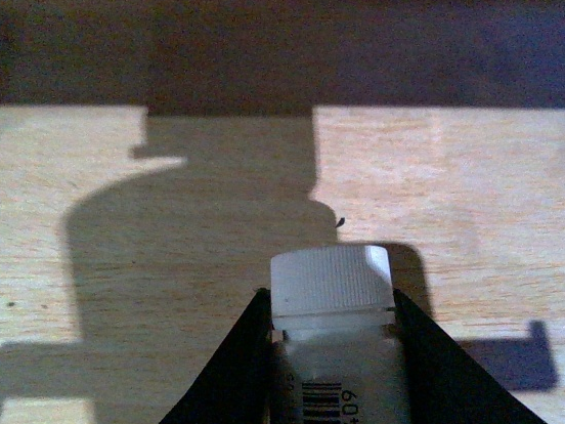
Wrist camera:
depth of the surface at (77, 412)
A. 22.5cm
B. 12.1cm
B

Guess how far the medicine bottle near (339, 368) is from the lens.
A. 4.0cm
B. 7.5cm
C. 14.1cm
B

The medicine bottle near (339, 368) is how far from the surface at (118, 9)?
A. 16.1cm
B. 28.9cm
A

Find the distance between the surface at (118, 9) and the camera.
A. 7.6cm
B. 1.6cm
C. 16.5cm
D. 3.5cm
C

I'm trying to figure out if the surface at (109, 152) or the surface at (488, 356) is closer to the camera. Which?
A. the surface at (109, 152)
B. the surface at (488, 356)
B

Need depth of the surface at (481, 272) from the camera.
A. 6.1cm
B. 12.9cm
B

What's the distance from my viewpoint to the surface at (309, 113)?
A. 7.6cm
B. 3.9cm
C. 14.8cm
C

